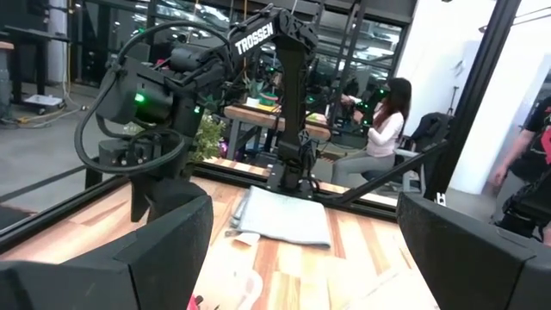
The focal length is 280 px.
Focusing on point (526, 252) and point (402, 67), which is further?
point (402, 67)

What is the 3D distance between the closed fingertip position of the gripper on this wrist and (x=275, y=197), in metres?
0.58

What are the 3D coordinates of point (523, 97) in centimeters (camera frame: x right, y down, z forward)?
(328.8, -80.4, 370.5)

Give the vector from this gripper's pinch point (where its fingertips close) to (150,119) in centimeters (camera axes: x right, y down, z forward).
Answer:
(-16.5, -6.5, 22.6)

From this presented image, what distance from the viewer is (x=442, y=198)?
2.310ft

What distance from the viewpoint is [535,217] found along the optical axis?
694 millimetres

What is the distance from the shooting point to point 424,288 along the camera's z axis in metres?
0.47

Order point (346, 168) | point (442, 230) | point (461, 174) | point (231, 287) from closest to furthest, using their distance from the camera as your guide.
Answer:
point (442, 230) < point (231, 287) < point (346, 168) < point (461, 174)

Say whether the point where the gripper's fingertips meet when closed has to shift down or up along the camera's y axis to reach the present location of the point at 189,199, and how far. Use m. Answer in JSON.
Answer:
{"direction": "down", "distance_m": 0.031}

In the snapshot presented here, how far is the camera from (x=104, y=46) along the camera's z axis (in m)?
4.64

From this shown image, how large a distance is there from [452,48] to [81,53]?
598.4 cm

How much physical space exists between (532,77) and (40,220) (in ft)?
16.43

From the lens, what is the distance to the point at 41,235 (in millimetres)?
407

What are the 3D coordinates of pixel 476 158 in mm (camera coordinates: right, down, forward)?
(2826, 19, 3939)

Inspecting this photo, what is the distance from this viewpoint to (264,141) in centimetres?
298.1

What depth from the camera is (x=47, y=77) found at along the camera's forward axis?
3.83 meters

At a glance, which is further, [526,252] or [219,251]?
[219,251]

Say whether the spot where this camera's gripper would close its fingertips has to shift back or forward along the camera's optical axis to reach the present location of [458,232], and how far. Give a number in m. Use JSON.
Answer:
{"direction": "back", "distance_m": 0.035}

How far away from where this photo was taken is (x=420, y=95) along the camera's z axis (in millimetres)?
4537

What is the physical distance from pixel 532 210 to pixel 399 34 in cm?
459.9

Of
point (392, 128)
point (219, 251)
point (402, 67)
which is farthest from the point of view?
point (402, 67)

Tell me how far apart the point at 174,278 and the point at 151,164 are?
0.27 metres

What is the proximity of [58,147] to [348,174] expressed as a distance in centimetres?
286.0

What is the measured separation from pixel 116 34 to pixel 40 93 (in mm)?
1596

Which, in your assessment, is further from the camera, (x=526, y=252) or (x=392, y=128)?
(x=392, y=128)

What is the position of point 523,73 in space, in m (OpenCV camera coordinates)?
(3.211, -1.102, 3.620)

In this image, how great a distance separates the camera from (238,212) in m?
0.59
